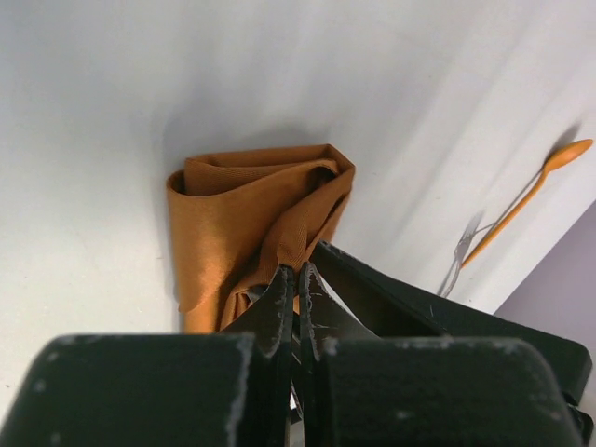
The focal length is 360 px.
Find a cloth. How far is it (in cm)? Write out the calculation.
Location: (251, 211)
Edges: (172, 246), (333, 231)
Size in pixels = sqrt((333 - 172)^2 + (246 - 231)^2) = 162 px
Physical size: about 7.4 cm
Distance = focal length * physical size / size in pixels = 360 * 7.4 / 162 = 16.4 cm
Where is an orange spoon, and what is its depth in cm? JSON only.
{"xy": [563, 155], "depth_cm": 34.5}
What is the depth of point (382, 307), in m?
0.159
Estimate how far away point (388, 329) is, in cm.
16.4
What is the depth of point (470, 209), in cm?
32.7
